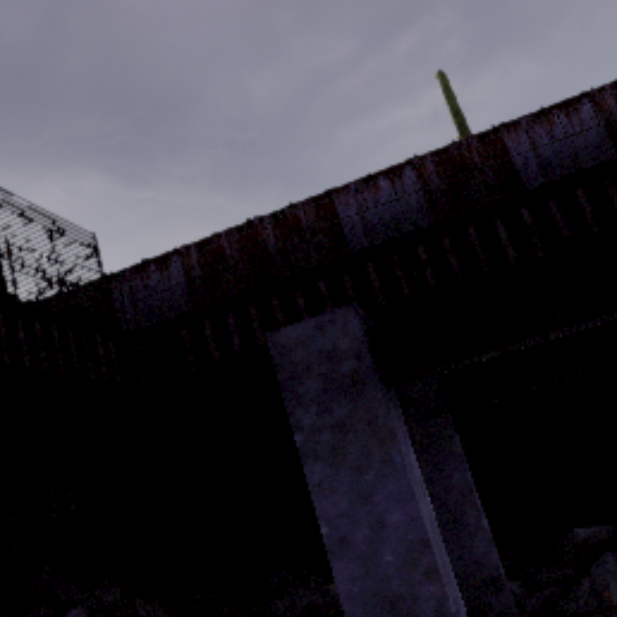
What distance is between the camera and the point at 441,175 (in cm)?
1734

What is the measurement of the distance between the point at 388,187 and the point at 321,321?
43.2 ft

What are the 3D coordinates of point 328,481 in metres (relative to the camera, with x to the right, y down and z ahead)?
(0.11, 1.04, 4.71)

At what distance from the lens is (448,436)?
946 cm

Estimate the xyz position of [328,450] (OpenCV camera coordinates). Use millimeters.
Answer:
(115, 860, 4737)

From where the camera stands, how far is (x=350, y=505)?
4651 mm

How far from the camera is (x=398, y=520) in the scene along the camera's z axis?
15.0 feet

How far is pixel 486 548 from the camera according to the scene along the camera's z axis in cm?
915

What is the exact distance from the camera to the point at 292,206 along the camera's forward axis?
18101 mm

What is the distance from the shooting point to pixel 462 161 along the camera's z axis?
17277 millimetres

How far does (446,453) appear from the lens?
31.0ft

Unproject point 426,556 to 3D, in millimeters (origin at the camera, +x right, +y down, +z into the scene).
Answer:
(666, 1405, 4504)

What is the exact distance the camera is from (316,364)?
190 inches
